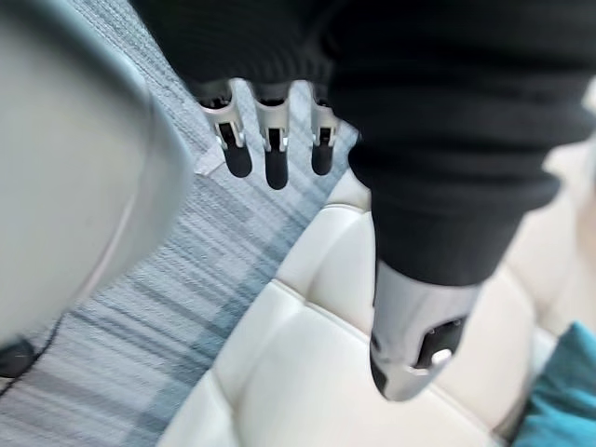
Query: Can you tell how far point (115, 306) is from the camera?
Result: Approximately 51.7 cm
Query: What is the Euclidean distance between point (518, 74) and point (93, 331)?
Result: Approximately 64.8 cm
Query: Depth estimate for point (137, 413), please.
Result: Approximately 54.0 cm
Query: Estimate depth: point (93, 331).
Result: Approximately 50.1 cm
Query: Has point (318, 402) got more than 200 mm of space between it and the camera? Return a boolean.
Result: True
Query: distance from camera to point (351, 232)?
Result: Approximately 47.3 cm
